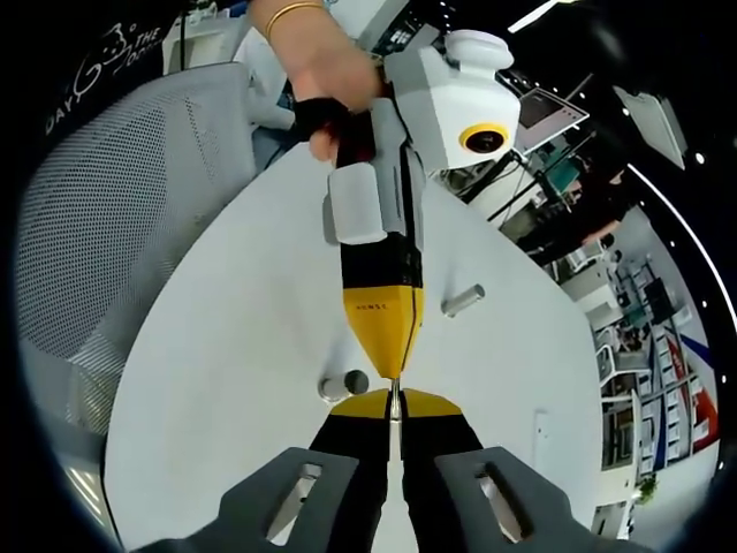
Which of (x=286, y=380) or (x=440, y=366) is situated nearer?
(x=286, y=380)

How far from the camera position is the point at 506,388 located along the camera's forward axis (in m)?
0.324

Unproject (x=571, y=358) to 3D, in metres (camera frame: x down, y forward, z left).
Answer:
(0.217, 0.511, -0.525)

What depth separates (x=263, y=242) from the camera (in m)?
0.245

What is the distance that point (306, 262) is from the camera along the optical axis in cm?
26.3

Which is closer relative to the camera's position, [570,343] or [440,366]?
[440,366]

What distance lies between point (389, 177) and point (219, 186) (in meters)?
0.264

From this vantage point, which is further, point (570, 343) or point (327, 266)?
point (570, 343)

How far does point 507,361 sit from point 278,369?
0.345 meters

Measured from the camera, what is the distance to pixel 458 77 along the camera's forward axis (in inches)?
3.08

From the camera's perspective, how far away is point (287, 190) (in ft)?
0.975

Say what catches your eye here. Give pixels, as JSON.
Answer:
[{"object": "mesh chair", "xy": [128, 220]}, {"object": "wire", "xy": [395, 388]}]

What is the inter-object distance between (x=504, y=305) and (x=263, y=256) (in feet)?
1.354

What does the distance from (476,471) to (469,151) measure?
149 millimetres

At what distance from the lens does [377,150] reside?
90mm

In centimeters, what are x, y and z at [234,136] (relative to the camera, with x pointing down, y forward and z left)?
(-17.9, 21.9, 18.5)

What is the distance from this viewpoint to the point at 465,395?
0.922 ft

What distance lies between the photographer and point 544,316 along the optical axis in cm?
50.8
